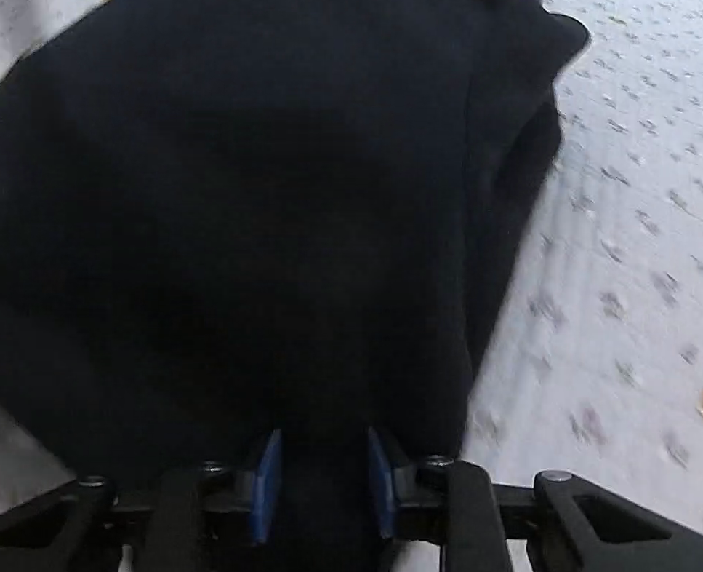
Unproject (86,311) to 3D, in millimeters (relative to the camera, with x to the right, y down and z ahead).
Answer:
(-87, 8, 162)

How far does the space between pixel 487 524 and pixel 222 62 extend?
0.649 feet

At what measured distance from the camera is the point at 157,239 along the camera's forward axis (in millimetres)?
165

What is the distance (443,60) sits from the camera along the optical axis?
0.752ft

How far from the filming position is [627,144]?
0.35 meters

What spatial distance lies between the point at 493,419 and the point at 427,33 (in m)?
0.18

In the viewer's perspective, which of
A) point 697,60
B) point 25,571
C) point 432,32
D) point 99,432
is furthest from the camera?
point 697,60

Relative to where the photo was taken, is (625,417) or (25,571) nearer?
(25,571)

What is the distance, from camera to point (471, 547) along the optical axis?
0.217 feet

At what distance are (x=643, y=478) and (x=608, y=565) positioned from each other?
0.607 ft

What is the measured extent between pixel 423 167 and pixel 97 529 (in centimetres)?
16.9

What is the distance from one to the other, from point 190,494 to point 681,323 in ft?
0.90

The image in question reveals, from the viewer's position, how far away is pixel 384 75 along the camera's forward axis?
21.4cm

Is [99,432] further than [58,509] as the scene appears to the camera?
Yes

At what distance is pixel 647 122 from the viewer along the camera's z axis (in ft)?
1.23

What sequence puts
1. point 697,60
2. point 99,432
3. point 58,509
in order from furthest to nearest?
point 697,60 > point 99,432 > point 58,509

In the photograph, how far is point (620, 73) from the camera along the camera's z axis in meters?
0.42

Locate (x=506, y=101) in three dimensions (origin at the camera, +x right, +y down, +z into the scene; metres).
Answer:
(0.076, -0.090, 0.245)

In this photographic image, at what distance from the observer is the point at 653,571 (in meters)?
0.05

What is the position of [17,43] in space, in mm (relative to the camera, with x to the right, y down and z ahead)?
(-317, -239, 407)

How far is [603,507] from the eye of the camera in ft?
0.25

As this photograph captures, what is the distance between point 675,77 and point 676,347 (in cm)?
33.5

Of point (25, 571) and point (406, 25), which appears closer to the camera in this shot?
point (25, 571)
